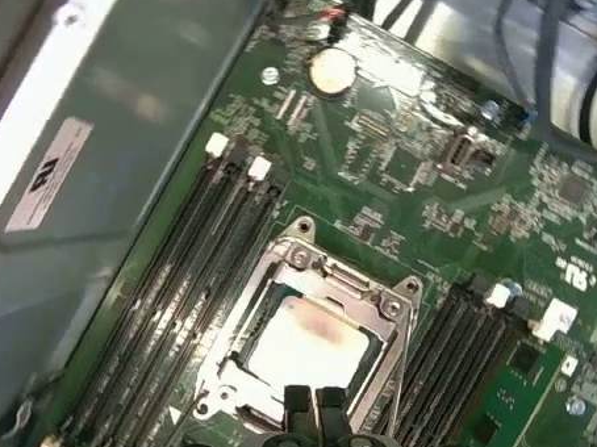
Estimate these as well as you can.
[INFO] the green motherboard at <417, 164> to the thin silvery metal cpu cover at <345, 289> dist: 6.5 centimetres.
[INFO] estimated depth of the green motherboard at <417, 164>: 23.7 centimetres.
[INFO] est. distance the small flat square cpu at <305, 349> to point <105, 61>: 15.2 centimetres.
